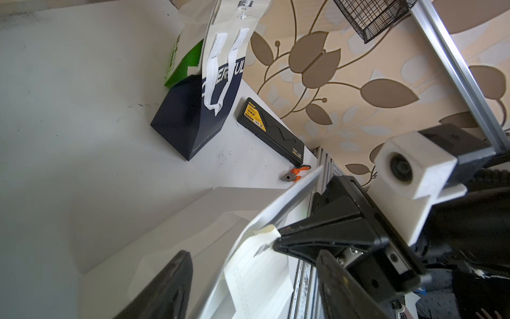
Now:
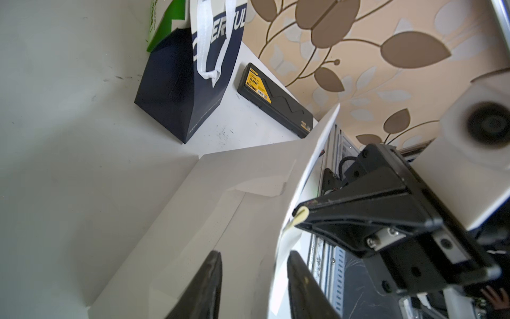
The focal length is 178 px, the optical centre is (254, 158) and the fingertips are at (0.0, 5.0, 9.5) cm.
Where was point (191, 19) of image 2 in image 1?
[202, 68]
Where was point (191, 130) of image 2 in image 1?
[194, 149]
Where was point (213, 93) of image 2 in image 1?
[215, 121]
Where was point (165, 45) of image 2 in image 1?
[181, 84]
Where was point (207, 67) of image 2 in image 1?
[212, 101]
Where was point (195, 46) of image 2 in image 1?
[204, 87]
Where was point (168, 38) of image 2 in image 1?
[184, 80]
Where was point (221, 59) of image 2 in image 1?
[223, 95]
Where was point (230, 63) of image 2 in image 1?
[231, 98]
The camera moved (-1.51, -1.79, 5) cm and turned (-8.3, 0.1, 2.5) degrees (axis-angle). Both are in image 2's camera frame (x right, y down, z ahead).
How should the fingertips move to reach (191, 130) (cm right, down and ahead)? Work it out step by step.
In image 1: (194, 149)
Lens distortion: small
Corrected for the turn = (194, 149) rotated by (8.3, -0.1, -2.5) degrees = (192, 125)
Disparity in y = 125 − 130 = -5 px, too small to triangulate
Depth by eye ≈ 29.5 cm
Right of the camera = (x − centre x) × depth ÷ focal length = (191 − 254) × 29.5 ÷ 178 = -10.4 cm
Down from the camera = (y − centre y) × depth ÷ focal length = (130 − 158) × 29.5 ÷ 178 = -4.6 cm
From the fingertips = (right, down, depth) − fingertips = (-10.4, -4.6, 29.5) − (0.0, 5.0, 9.5) = (-10.4, -9.6, 20.0) cm
Would closing now pinch that exact spot? no
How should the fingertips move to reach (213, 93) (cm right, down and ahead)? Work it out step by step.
In image 1: (215, 121)
Lens distortion: small
Corrected for the turn = (215, 121) rotated by (8.3, -0.1, -2.5) degrees = (211, 95)
Disparity in x = 211 − 213 = -2 px, too small to triangulate
Depth by eye ≈ 28.1 cm
Right of the camera ≈ -6.4 cm
Down from the camera ≈ -9.7 cm
From the fingertips = (right, down, depth) − fingertips = (-6.4, -9.7, 28.1) − (0.0, 5.0, 9.5) = (-6.4, -14.7, 18.6) cm
Would closing now pinch that exact spot? no
